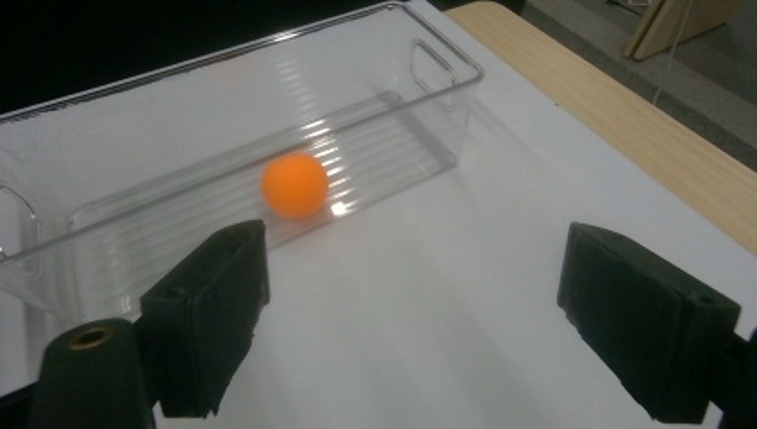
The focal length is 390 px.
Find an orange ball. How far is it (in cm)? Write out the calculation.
Location: (295, 185)
Edges: (261, 186), (327, 186)
Apparent span = 327 - 261 = 66 px
Real span ≈ 3.7 cm
Depth = focal length × real span / apparent span = 390 × 3.7 / 66 = 21.9 cm
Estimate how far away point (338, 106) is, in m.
0.305
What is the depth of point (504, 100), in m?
0.315
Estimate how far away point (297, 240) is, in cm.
24.1
